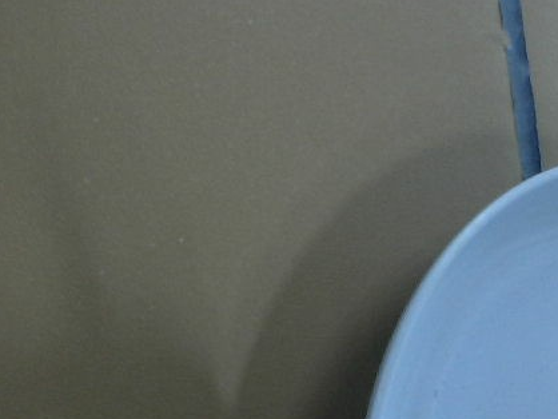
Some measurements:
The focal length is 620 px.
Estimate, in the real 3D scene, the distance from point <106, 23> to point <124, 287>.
7 cm

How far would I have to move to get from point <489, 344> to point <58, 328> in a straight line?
12 cm

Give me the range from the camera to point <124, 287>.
16 cm

